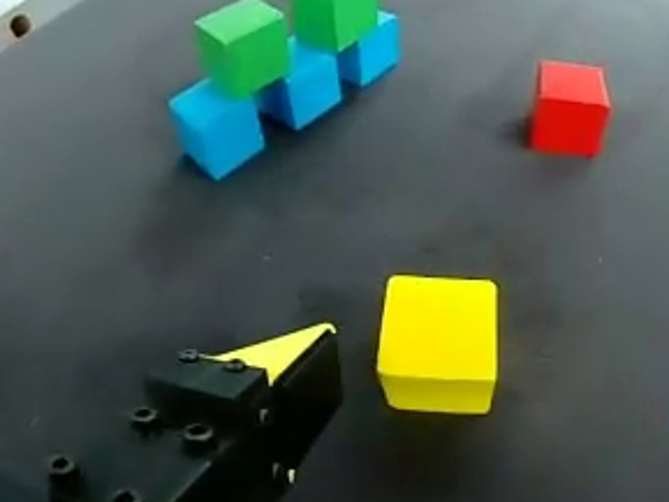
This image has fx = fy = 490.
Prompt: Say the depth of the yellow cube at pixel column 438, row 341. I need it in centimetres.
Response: 12.5 centimetres

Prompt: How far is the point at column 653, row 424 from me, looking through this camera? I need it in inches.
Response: 4.8 inches

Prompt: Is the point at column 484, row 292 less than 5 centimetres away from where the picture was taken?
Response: no

